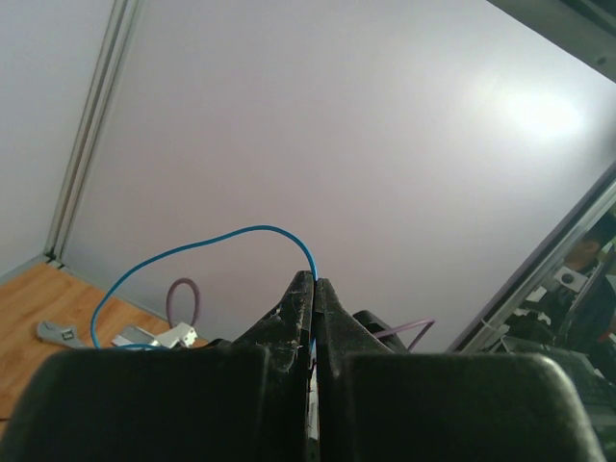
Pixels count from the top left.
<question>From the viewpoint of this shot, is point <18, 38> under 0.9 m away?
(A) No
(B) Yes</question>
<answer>B</answer>
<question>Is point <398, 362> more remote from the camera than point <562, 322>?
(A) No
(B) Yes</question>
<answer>A</answer>
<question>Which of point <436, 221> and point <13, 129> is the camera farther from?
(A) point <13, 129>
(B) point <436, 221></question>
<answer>B</answer>
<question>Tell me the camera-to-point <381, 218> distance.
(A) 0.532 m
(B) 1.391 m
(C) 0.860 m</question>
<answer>C</answer>
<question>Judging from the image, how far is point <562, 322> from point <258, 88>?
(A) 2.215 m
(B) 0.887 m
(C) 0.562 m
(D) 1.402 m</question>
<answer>B</answer>
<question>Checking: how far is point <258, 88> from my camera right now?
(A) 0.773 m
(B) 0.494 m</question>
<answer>A</answer>
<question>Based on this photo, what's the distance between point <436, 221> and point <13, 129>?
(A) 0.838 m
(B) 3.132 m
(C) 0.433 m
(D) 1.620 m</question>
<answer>A</answer>
